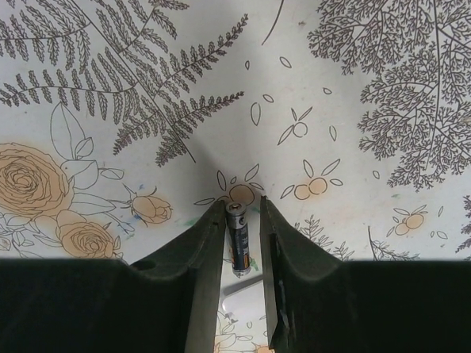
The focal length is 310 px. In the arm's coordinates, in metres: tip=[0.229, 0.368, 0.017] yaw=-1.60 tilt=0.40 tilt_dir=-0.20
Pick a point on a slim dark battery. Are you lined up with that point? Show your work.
Slim dark battery: at (235, 209)
Where the gripper would land: (242, 204)
Error right in the image ≈ -0.003 m
Error up in the image ≈ -0.002 m
Image right, in the arm's axes = (cos(yaw), sin(yaw)) = (cos(-1.60), sin(-1.60)) = (-0.029, -1.000)
Image up, in the arm's axes = (-sin(yaw), cos(yaw)) = (1.000, -0.029)
Move = error right * image right + error up * image up = -0.003 * (-0.029, -1.000) + (-0.002) * (1.000, -0.029) = (-0.002, 0.003) m
Goal = tip + move = (0.229, 0.368) + (-0.002, 0.003) = (0.227, 0.371) m
Length of the move = sqrt((-0.002)^2 + 0.003^2) = 0.004 m
Lined up (within 0.02 m)? 0.004 < 0.02, so yes
